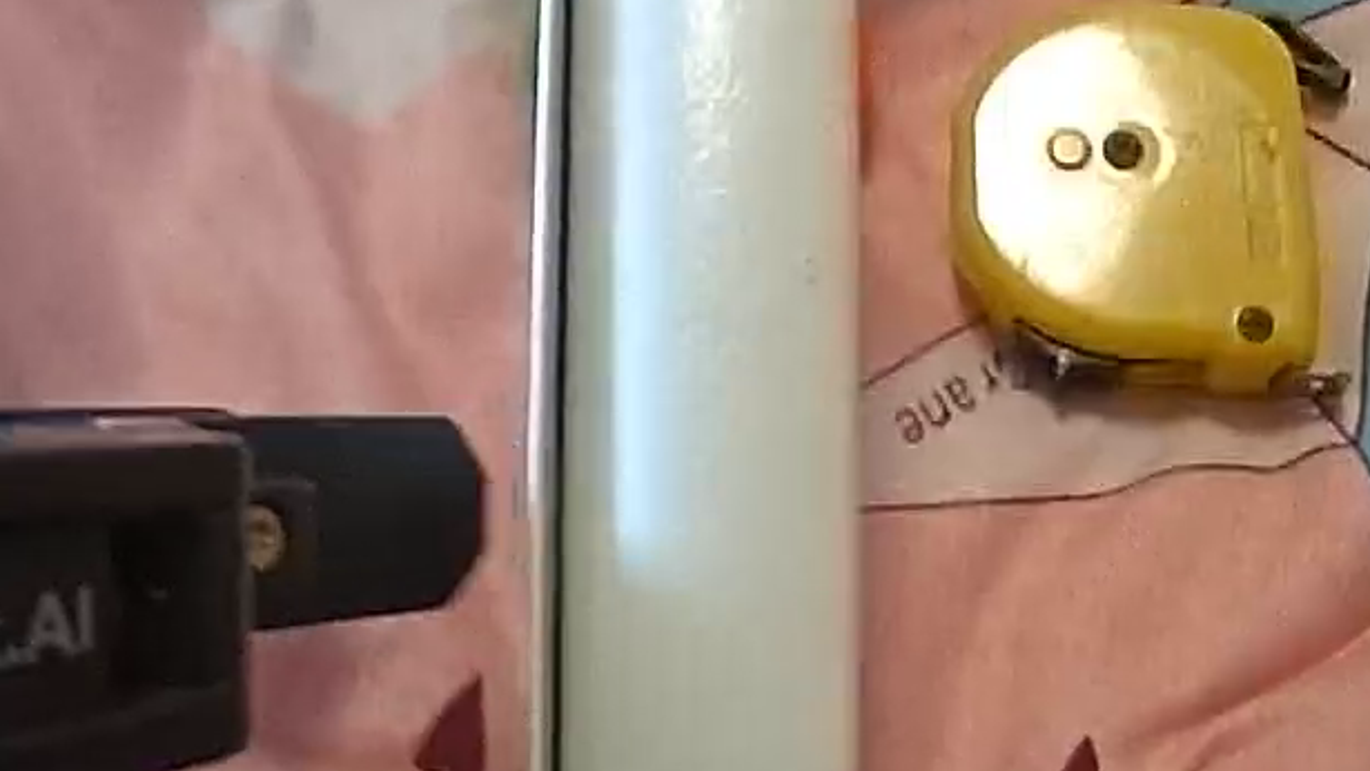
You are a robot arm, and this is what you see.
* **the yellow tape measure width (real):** 0.049 metres
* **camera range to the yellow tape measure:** 0.213 metres
